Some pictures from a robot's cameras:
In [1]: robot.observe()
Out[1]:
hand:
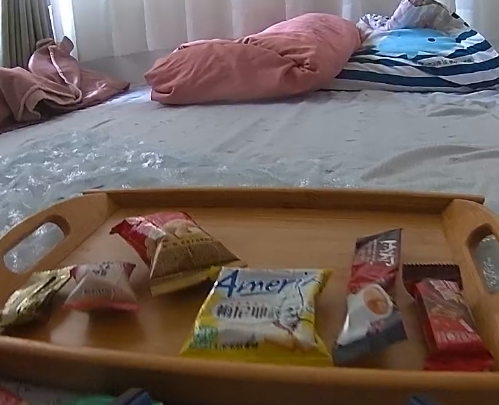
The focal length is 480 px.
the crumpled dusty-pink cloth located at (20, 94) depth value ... 1.243 m
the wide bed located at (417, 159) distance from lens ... 0.589 m
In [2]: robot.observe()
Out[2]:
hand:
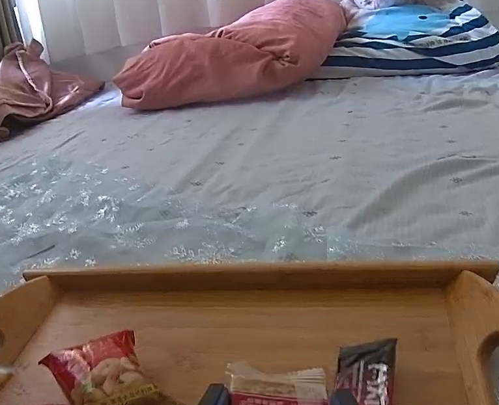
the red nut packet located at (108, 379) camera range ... 0.227 m
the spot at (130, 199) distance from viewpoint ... 0.561 m
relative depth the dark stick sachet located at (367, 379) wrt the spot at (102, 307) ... -0.116 m
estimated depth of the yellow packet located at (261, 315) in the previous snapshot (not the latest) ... 0.247 m
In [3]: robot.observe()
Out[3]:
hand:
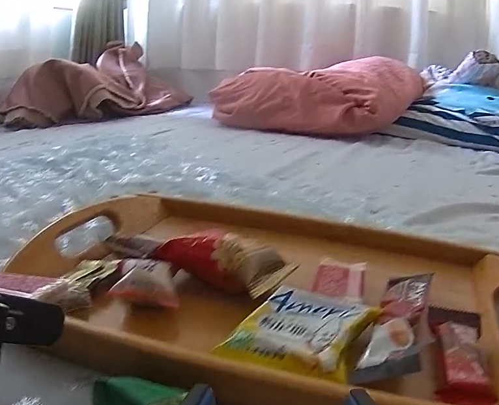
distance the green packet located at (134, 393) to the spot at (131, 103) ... 1.352 m
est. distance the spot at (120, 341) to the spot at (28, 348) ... 0.073 m
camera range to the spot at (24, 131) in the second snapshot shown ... 1.215 m
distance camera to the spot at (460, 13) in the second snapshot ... 1.110 m
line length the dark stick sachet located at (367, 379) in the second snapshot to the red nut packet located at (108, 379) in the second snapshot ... 0.134 m
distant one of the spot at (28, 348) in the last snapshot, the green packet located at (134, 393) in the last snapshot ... the spot at (28, 348) in the last snapshot
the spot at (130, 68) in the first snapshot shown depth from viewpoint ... 1.802 m
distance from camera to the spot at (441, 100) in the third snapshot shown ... 1.300 m
